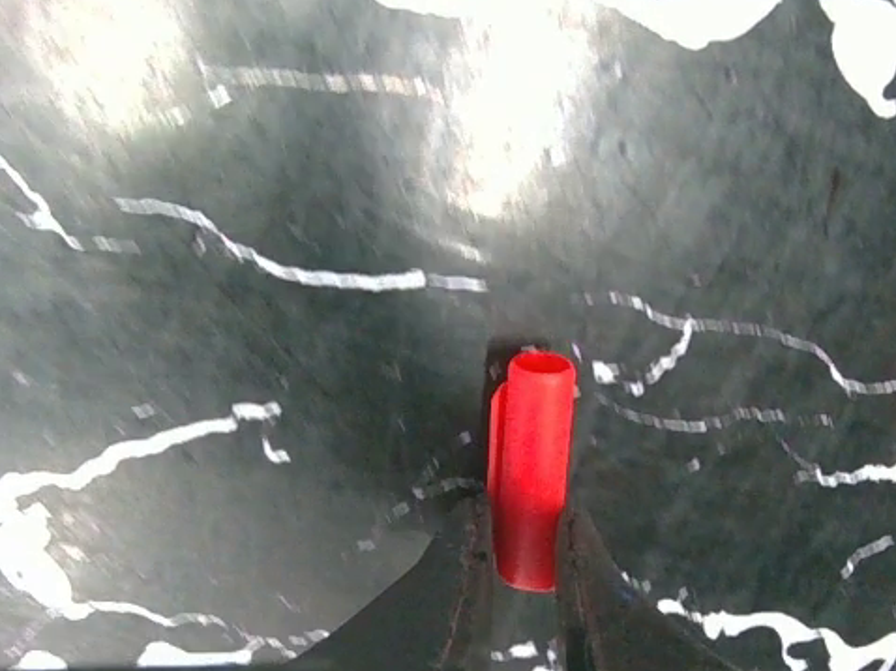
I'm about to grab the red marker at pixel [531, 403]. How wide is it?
about 0.014 m
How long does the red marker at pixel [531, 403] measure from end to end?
about 0.041 m
